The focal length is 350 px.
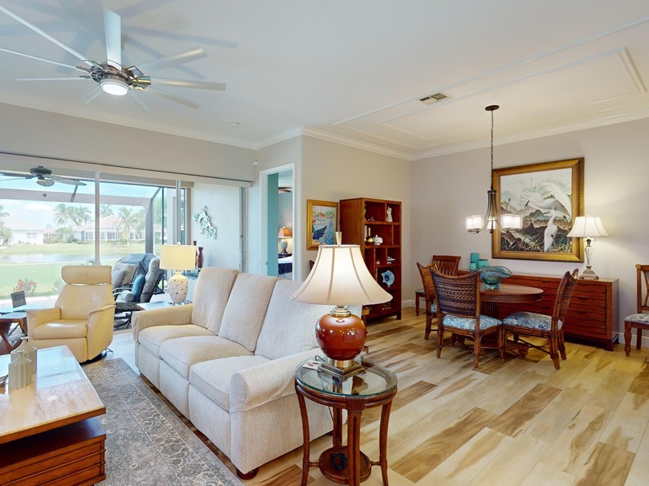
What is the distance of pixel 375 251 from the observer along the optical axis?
225 inches

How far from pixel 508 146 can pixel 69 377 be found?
6184mm

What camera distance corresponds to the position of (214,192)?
18.6 ft

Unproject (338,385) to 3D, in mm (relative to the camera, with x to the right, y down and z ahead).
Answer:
(55, 736, 1879)

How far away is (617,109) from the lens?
465 centimetres

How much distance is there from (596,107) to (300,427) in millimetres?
4884

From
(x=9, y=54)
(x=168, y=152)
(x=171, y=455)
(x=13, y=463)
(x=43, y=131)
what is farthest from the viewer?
(x=168, y=152)

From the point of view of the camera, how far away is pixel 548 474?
224 cm

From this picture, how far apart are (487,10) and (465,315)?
9.07ft

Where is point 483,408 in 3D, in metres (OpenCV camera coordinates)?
(1.21, 1.29, 2.99)

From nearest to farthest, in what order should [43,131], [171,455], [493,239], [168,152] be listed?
1. [171,455]
2. [43,131]
3. [168,152]
4. [493,239]

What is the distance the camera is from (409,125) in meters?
5.02

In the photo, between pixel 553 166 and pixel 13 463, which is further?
pixel 553 166

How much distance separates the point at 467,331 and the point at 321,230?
90.4 inches

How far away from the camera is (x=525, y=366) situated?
3977 mm

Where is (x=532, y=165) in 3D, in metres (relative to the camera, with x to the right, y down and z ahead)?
(2.93, -1.13, 5.49)

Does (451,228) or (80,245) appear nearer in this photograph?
(80,245)

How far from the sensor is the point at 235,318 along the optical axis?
9.77 feet

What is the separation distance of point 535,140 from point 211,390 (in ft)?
18.3

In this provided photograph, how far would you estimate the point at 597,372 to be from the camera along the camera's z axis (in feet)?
12.7

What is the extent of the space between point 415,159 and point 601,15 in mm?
4172

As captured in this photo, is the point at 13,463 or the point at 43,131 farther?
the point at 43,131

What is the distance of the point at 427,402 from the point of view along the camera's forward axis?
305 cm
